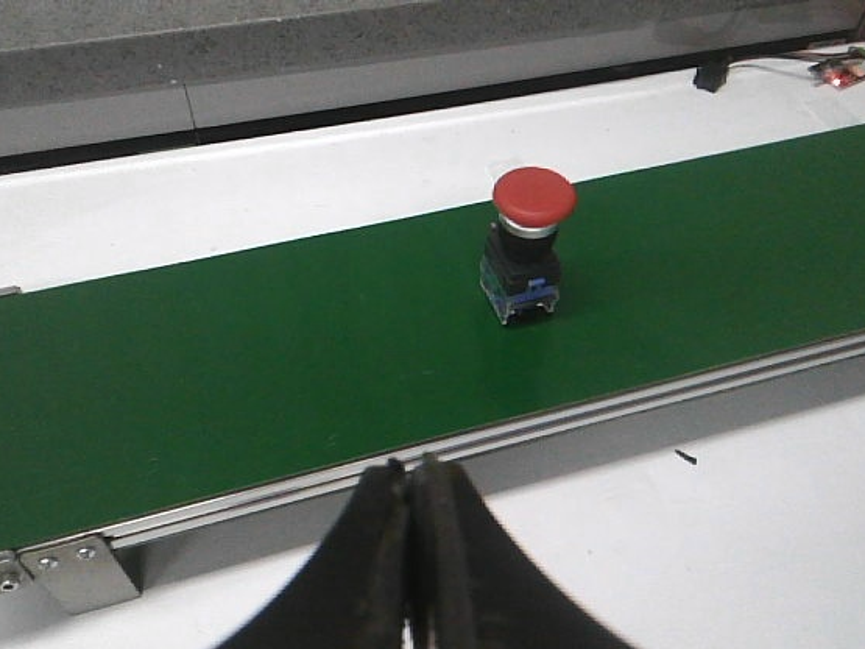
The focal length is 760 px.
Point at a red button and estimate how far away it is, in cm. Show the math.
Location: (532, 195)
Edge pixels: (493, 197), (575, 197)
Size in pixels = 575 - 493 = 82 px
Actual size ≈ 3.6 cm
Depth = focal length · actual size / size in pixels = 760 · 3.6 / 82 = 33.4 cm
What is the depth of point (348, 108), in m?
0.61
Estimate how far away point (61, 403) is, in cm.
36.4
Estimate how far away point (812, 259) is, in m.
0.42
